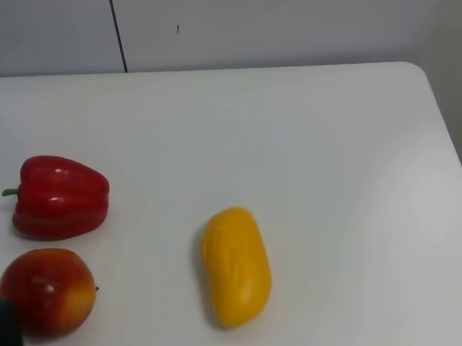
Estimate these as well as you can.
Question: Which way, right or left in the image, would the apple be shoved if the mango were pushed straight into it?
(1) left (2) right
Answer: 1

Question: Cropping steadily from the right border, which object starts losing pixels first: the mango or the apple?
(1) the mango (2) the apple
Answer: 1

